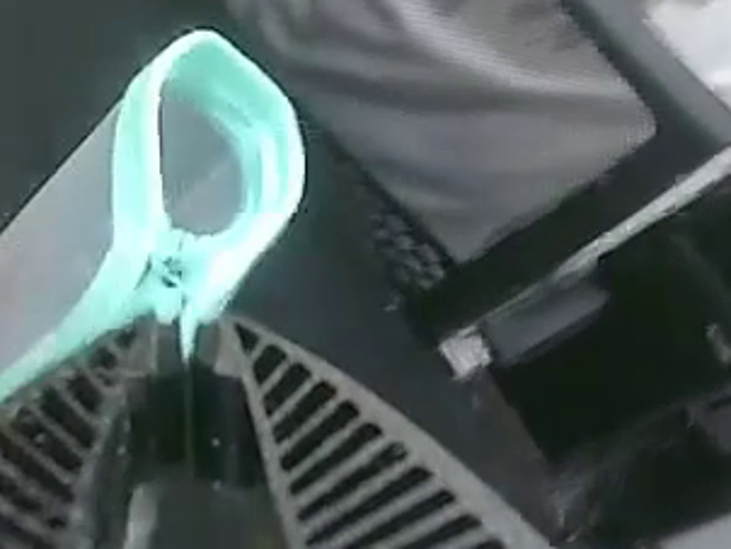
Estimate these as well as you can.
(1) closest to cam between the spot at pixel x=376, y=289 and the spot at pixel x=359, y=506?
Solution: The spot at pixel x=359, y=506
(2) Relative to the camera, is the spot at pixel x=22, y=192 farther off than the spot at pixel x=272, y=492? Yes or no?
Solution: Yes
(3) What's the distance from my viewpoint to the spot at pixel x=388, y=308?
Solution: 53.4 centimetres
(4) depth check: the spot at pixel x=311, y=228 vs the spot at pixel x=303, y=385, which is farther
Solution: The spot at pixel x=311, y=228
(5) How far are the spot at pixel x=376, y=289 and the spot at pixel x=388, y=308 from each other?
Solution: 1.1 centimetres
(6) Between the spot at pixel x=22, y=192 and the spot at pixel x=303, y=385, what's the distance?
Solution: 33.6 centimetres
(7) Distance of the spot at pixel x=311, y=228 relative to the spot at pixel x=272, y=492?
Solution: 42.7 centimetres
